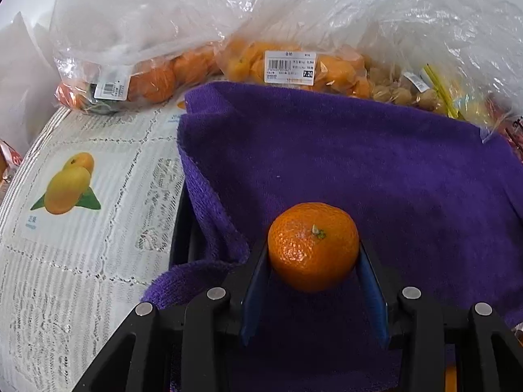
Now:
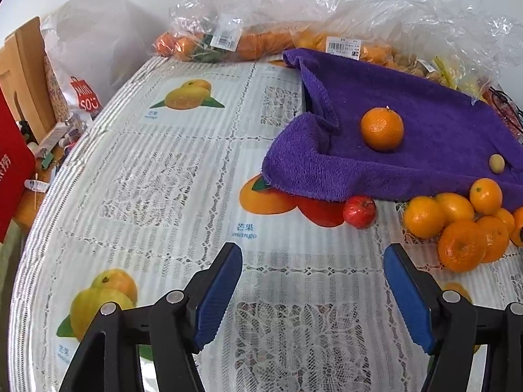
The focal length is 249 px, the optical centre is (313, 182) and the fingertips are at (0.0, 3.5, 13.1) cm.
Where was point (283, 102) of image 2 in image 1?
[177, 191]
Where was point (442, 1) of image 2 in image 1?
out of view
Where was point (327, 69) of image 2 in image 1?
[256, 115]
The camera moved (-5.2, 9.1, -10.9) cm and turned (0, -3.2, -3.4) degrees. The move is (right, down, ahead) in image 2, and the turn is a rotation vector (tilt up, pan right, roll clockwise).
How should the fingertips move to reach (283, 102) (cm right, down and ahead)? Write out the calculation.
Match in image 1: (177, 191)
Lens distortion: too large to triangulate
Depth by eye ≈ 26.8 cm
Right of the camera ≈ -3.3 cm
Down from the camera ≈ -9.0 cm
Offset = (right, down, depth) - fingertips = (-3.3, -9.0, 26.8) - (0.0, 3.5, 13.1) = (-3.3, -12.5, 13.7) cm
Between the fingers? no
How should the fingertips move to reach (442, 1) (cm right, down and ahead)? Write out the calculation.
Match in image 1: out of view, so can't triangulate
Depth by eye ≈ 18.3 cm
Right of the camera ≈ 13.5 cm
Down from the camera ≈ -18.9 cm
Offset = (right, down, depth) - fingertips = (13.5, -18.9, 18.3) - (0.0, 3.5, 13.1) = (13.5, -22.4, 5.2) cm
Between the fingers? no
